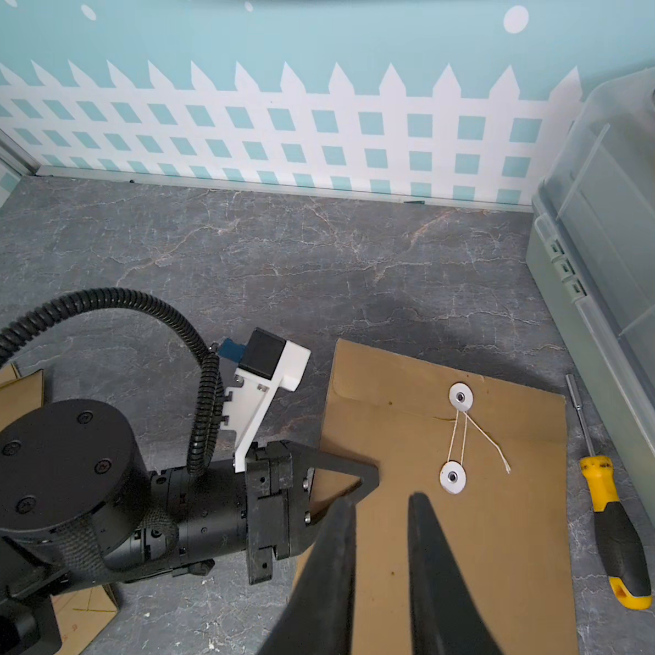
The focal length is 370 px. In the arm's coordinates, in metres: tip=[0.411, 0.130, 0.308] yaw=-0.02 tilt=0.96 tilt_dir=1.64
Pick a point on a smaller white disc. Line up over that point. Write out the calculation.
Smaller white disc: at (451, 477)
Spot straight below the gripper: (416, 532)
Offset right in the image ≈ 0.034 m
Offset up in the image ≈ 0.042 m
Image right, in the arm's axes = (cos(yaw), sin(yaw)) = (cos(-0.02), sin(-0.02)) = (1.000, -0.020)
Image up, in the arm's axes = (-sin(yaw), cos(yaw)) = (0.020, 1.000)
Move = offset right × image right + offset up × image up = 0.034 × (1.000, -0.020) + 0.042 × (0.020, 1.000) = (0.035, 0.041) m
Target = tip + move = (0.411, 0.130) + (0.035, 0.041) = (0.446, 0.171) m
Distance to move = √(0.035² + 0.041²) = 0.054 m
Lined up before moving (within 0.02 m)? 0.054 ≥ 0.02, so no
